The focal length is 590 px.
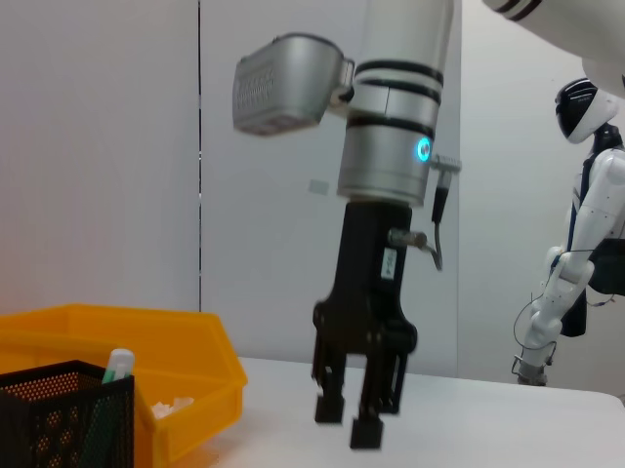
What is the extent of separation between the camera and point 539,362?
73.46 inches

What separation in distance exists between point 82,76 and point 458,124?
49.3cm

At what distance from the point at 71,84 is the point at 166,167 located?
0.654 ft

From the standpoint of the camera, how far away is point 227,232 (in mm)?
919

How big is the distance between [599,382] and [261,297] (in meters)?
1.902

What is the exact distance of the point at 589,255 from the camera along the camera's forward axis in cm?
174.7

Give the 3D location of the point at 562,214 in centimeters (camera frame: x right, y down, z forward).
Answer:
(98.2, -8.8, 230.4)

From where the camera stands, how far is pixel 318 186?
0.880m

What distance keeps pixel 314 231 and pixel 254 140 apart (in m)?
0.166

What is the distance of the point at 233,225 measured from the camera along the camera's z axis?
916 mm

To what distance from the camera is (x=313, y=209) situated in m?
0.886

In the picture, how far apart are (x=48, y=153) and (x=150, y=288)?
24.7 centimetres

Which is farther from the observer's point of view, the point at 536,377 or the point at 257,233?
the point at 536,377

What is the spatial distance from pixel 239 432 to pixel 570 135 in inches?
64.75

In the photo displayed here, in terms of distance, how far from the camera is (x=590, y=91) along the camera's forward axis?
1.823 metres

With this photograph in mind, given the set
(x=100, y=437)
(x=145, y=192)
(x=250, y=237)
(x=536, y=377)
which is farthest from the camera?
(x=536, y=377)

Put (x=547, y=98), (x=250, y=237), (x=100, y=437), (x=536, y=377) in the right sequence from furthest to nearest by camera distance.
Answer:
1. (x=547, y=98)
2. (x=536, y=377)
3. (x=250, y=237)
4. (x=100, y=437)

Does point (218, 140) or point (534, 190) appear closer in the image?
point (218, 140)

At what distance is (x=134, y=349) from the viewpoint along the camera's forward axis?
1.969ft

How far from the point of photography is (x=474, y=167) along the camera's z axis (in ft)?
7.713

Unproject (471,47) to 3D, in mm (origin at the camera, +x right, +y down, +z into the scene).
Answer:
(642, -740, 2335)

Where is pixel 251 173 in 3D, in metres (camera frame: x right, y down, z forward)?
(-0.083, -0.098, 0.907)
